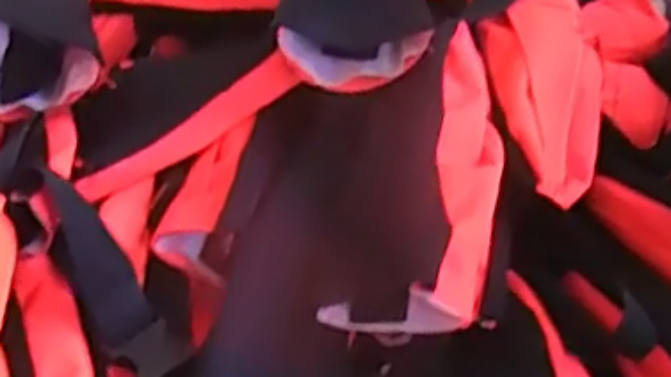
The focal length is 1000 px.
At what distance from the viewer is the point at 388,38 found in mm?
675

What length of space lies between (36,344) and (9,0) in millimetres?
237

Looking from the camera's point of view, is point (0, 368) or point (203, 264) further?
point (203, 264)

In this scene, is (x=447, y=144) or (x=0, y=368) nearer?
(x=0, y=368)

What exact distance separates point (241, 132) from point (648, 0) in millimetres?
385

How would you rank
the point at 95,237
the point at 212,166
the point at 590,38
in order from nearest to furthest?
1. the point at 95,237
2. the point at 212,166
3. the point at 590,38

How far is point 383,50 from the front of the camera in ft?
2.205

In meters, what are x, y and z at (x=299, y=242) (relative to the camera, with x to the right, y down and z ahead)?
(-0.023, 0.035, 0.643)

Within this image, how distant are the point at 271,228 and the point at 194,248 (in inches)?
2.04

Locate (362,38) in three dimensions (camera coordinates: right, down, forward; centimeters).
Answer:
(1.7, -9.8, 66.7)

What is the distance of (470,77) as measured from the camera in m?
0.670

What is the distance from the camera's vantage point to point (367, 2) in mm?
685

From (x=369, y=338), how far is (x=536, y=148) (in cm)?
16.7

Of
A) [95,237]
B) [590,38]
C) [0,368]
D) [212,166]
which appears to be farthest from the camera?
[590,38]

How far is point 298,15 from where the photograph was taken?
0.657 m

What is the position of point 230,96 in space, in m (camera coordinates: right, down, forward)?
(-0.072, -0.063, 0.693)

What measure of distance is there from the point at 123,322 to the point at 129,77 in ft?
0.754

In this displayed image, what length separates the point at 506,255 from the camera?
63.7 cm

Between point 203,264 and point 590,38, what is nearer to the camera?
point 203,264

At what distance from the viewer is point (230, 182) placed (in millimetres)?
647

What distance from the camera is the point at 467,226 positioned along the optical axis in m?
0.600

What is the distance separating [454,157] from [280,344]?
160 millimetres

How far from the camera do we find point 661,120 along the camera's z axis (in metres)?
0.783
